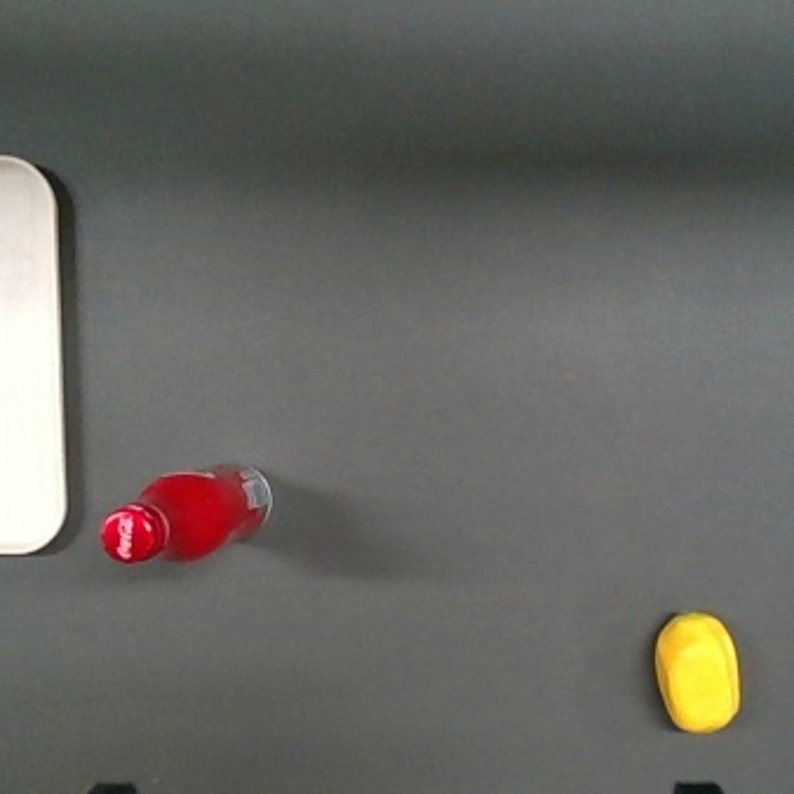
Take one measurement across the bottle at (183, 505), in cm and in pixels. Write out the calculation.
Actual span ~ 5.0 cm
Edges: (178, 472), (193, 558)
Apparent span = sqrt((193 - 178)**2 + (558 - 472)**2) = 87 px
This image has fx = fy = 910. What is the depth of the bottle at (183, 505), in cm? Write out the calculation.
Distance = focal length * actual span / apparent span = 910 * 5.0 / 87 = 52.3 cm
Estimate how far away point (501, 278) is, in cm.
60.1
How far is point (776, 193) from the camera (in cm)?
59.4
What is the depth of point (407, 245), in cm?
60.1
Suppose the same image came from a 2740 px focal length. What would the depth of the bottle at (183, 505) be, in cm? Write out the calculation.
Distance = focal length * actual span / apparent span = 2740 * 5.0 / 87 = 157.5 cm
